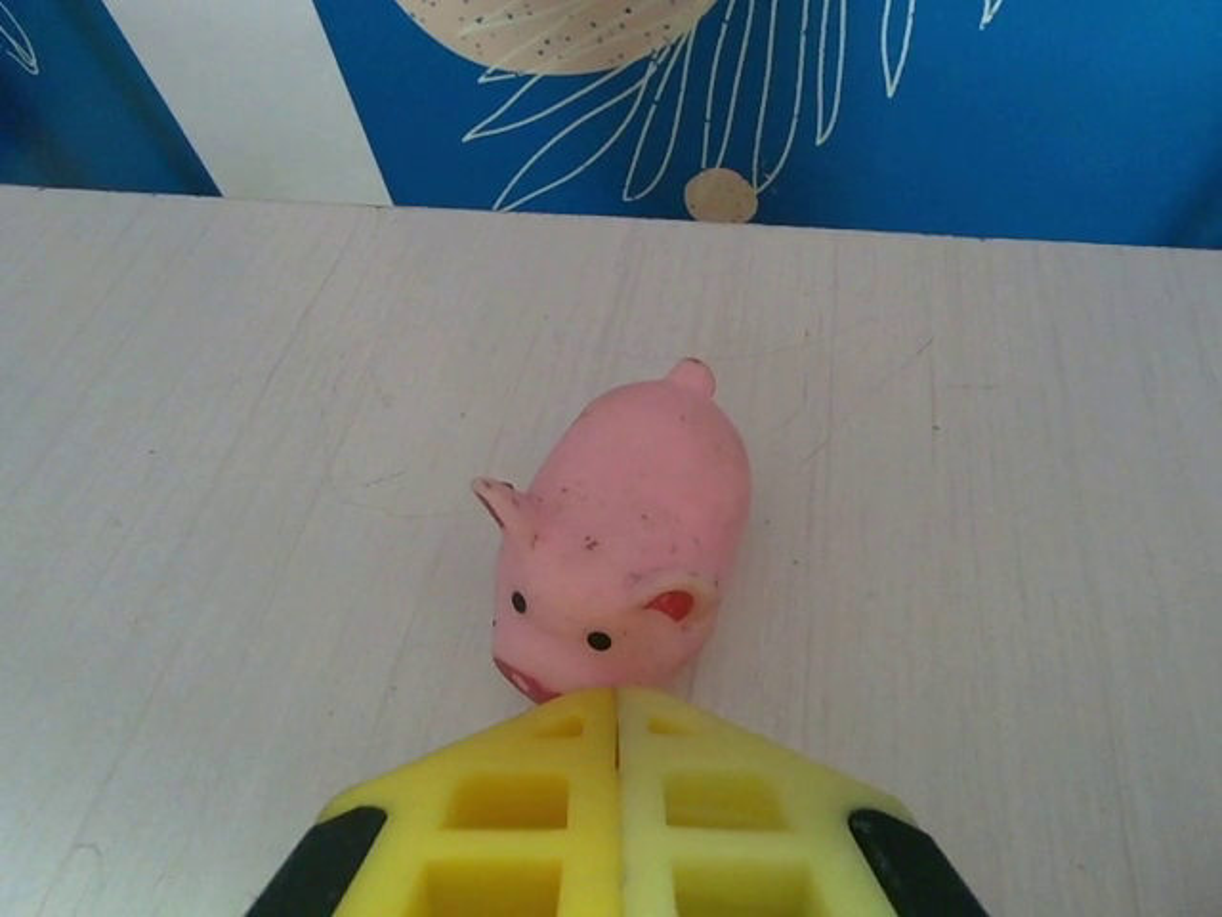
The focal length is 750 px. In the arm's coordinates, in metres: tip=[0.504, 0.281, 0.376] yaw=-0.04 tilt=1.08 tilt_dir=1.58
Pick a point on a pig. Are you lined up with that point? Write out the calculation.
Pig: pixel (621, 545)
Going straight down, the gripper lands at: (623, 746)
Offset right in the image ≈ 0.001 m
Offset up in the image ≈ 0.016 m
Image right, in the arm's axes = (cos(yaw), sin(yaw)) = (cos(-0.04), sin(-0.04)) = (0.999, -0.040)
Image up, in the arm's axes = (-sin(yaw), cos(yaw)) = (0.040, 0.999)
Move = offset right × image right + offset up × image up = 0.001 × (0.999, -0.040) + 0.016 × (0.040, 0.999) = (0.002, 0.016) m
New position = tip + move = (0.504, 0.281) + (0.002, 0.016) = (0.506, 0.297) m
Distance to move = √(0.002² + 0.016²) = 0.016 m
Lined up (within 0.02 m)? 0.016 < 0.02, so yes
